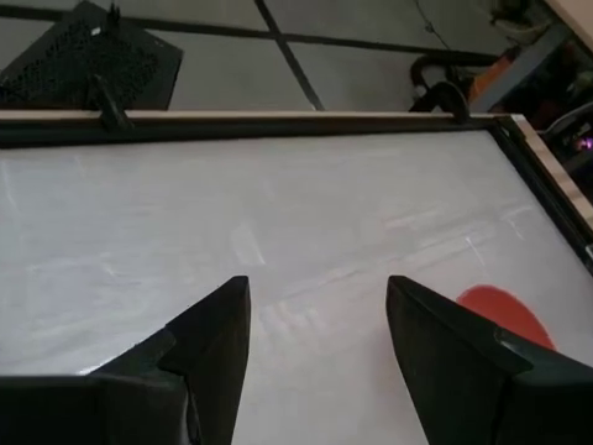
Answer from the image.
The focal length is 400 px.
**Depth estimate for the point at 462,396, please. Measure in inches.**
~2.8 in.

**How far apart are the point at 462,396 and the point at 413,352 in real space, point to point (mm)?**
~19 mm.

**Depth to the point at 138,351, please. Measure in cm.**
~6.4 cm.

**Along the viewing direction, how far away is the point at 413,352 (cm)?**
~8.9 cm.

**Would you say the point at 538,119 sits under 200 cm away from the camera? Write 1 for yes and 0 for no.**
0

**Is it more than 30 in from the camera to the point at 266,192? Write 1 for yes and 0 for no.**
0

